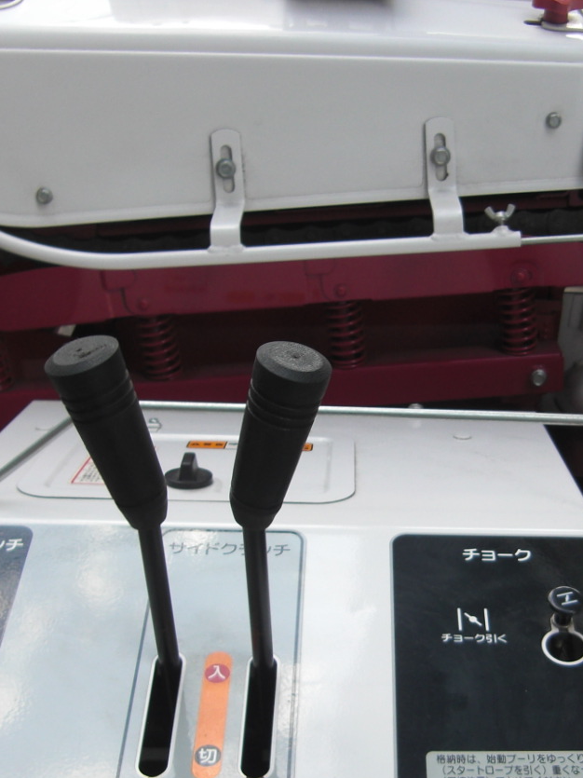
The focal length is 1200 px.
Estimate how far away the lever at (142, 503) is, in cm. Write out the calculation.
Edge pixels: (51, 355), (177, 682)
Real size ≈ 15.8 cm
Size in the image = sqrt((177 - 51)^2 + (682 - 355)^2) = 350 px
Distance from the camera = focal length * real size / size in the image = 1200 * 15.8 / 350 = 54.2 cm
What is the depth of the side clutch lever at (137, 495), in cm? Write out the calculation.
Edge pixels: (55, 351), (180, 667)
Real size ≈ 15.3 cm
Size in the image = sqrt((180 - 55)^2 + (667 - 351)^2) = 340 px
Distance from the camera = focal length * real size / size in the image = 1200 * 15.3 / 340 = 54.0 cm
